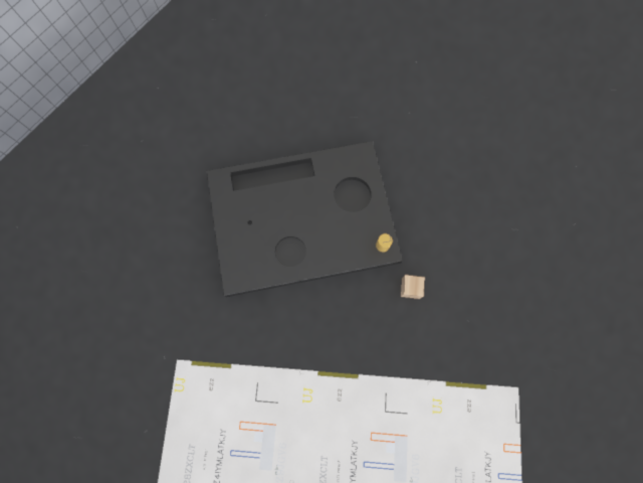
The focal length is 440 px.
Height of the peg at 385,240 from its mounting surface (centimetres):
1.7 centimetres
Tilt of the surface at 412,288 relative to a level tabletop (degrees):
0°
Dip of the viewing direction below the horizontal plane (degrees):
75°
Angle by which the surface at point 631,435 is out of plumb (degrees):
90°
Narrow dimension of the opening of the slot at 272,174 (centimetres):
1.9 centimetres
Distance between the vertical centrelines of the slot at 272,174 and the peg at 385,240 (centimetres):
12.4 centimetres
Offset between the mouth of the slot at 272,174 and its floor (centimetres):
0.9 centimetres
